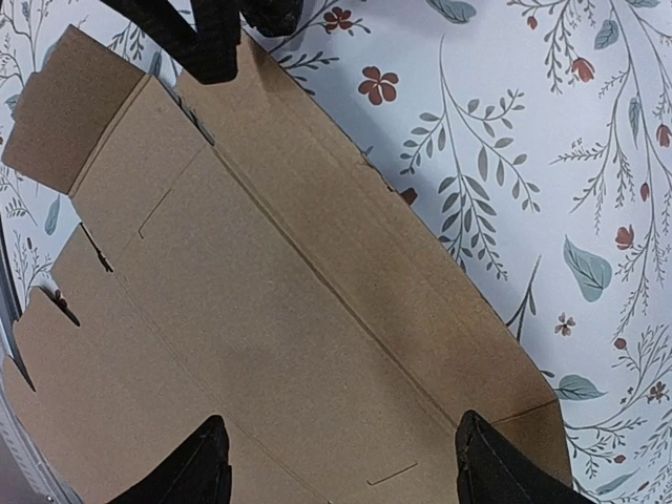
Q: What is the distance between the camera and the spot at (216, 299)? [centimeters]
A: approx. 16.0 centimeters
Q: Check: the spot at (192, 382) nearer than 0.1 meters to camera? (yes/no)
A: no
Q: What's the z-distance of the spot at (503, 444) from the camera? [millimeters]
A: approx. 70 millimeters
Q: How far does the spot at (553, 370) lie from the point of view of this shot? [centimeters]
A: approx. 14.1 centimeters
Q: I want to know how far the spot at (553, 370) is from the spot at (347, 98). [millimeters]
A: approx. 154 millimeters
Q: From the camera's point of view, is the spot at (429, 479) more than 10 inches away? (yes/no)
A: no
